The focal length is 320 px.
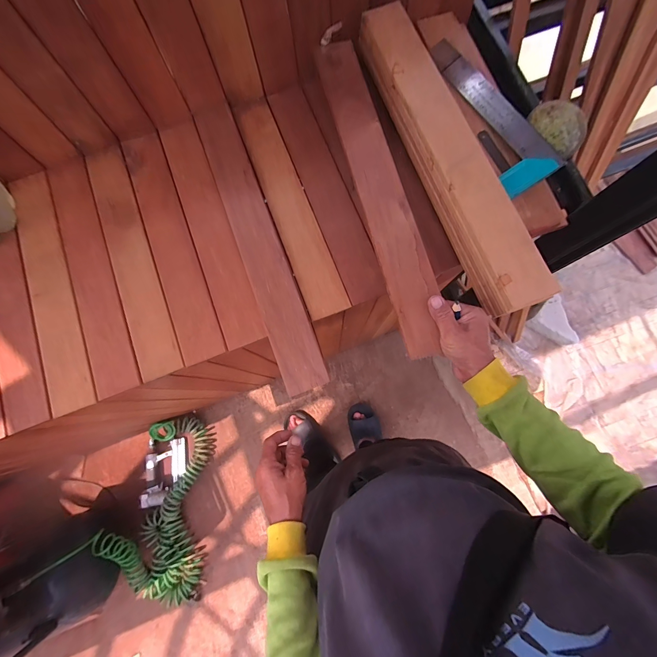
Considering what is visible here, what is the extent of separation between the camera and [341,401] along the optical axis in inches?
50.30

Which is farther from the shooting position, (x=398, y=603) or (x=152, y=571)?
(x=152, y=571)

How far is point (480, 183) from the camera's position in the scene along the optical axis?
1.409ft

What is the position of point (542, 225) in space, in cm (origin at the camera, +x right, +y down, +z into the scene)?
(31.6, -15.2, 46.7)

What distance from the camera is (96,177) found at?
1.767ft

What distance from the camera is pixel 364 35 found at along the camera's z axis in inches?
20.15

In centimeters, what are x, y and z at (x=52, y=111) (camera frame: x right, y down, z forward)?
(-41.9, -32.9, 48.2)

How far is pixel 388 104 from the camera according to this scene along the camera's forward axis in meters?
0.513

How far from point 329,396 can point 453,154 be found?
1008 millimetres

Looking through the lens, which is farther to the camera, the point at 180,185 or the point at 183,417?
the point at 183,417

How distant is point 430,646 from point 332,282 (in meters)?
0.405

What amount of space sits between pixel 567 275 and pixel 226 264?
4.691 ft

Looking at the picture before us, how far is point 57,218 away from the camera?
52.5 cm

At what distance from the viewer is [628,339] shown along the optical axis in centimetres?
127.5

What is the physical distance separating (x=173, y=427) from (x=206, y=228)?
0.961m

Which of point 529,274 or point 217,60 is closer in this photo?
point 529,274

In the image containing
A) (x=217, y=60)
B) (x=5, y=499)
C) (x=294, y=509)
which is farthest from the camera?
(x=5, y=499)

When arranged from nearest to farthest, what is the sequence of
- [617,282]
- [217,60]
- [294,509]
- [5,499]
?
[294,509] < [217,60] < [5,499] < [617,282]

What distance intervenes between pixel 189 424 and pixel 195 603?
2.057 ft

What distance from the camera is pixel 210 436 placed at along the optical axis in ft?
4.083

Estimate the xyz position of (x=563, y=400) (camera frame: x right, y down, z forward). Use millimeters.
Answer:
(899, 277, 1215)

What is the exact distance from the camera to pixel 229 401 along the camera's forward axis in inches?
50.43

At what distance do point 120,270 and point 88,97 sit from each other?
0.263 m
